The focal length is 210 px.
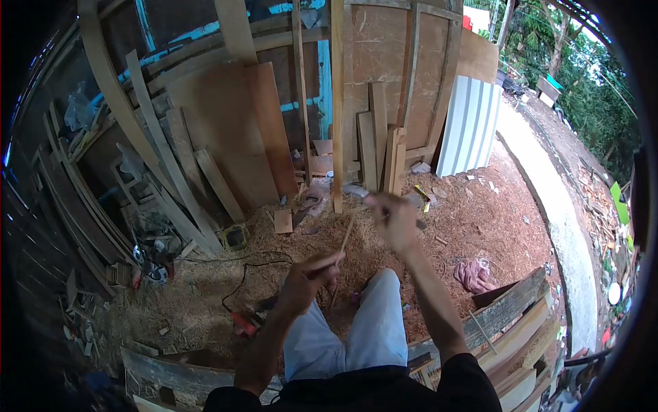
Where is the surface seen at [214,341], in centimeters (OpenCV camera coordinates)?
(-62.4, 79.5, 84.8)

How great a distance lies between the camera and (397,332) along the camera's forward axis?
0.483 meters

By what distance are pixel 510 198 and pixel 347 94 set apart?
178.0 cm

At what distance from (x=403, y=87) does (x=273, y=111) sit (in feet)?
2.345

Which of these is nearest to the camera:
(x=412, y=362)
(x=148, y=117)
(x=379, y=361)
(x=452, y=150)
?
(x=379, y=361)

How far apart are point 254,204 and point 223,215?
0.716 feet

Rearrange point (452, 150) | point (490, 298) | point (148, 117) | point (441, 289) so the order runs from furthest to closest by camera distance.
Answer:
point (452, 150) > point (490, 298) > point (148, 117) > point (441, 289)

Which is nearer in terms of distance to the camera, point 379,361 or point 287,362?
point 379,361

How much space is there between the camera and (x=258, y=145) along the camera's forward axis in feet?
3.195

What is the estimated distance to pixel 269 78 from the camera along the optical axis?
2.573ft

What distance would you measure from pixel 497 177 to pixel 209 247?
2.471 meters

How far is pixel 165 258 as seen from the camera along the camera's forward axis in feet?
3.465

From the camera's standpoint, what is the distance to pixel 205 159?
0.917 metres

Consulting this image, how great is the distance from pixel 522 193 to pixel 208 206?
2735 millimetres

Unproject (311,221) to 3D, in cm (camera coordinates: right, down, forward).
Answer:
(-9.0, 14.2, 127.3)

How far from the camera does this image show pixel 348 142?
118.1cm

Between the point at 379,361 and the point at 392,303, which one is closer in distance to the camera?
the point at 379,361

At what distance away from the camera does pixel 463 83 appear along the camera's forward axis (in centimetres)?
105.7

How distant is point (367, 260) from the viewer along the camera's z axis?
1.169 meters

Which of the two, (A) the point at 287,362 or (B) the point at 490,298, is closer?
(A) the point at 287,362

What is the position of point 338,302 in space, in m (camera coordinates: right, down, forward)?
(0.064, 0.562, 1.046)

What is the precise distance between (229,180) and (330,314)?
908mm

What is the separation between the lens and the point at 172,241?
1119 millimetres
